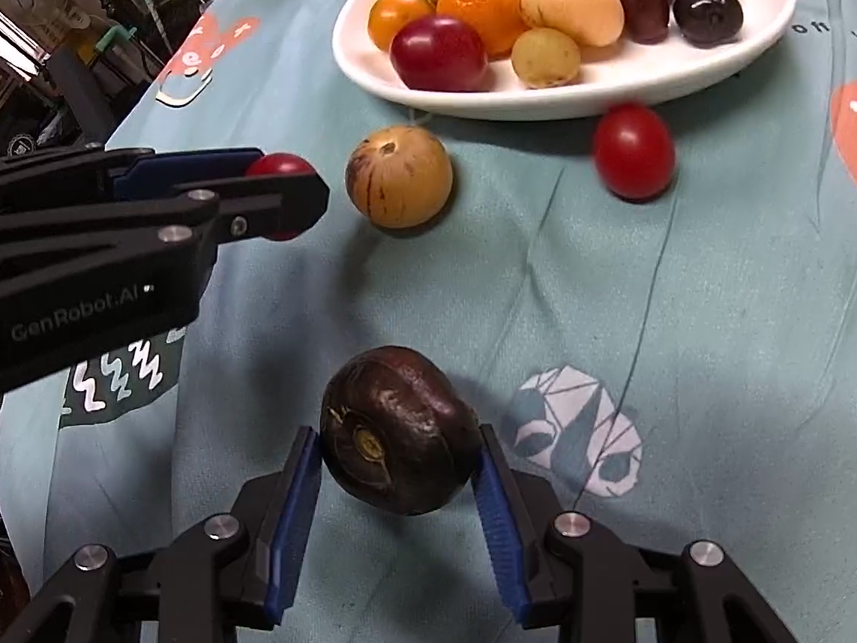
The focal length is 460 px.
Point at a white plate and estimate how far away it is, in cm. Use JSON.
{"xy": [673, 73], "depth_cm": 11.3}
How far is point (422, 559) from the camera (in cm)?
12.9
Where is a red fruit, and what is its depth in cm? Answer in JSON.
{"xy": [631, 142], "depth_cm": 12.8}
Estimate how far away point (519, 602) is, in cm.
6.4
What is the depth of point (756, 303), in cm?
11.3
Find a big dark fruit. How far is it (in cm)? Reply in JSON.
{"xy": [398, 433], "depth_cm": 10.3}
